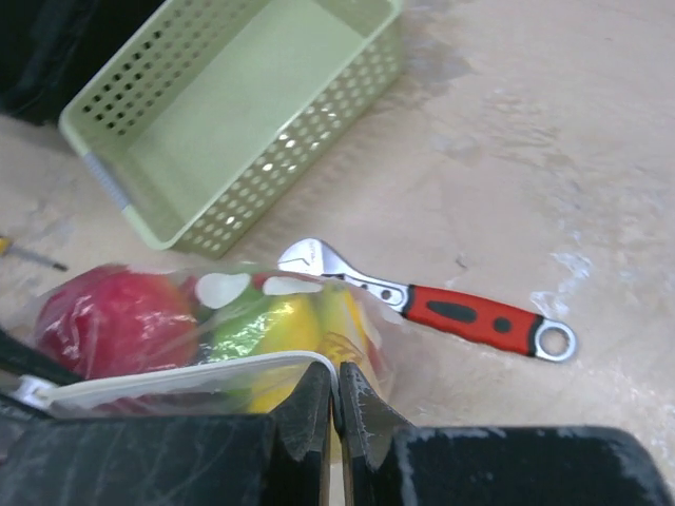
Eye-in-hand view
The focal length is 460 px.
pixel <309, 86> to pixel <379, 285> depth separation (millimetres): 83
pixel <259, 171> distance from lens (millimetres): 396
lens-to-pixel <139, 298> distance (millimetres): 214
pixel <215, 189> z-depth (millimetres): 483
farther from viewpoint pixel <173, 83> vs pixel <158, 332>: pixel <173, 83>
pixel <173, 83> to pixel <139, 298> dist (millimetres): 375
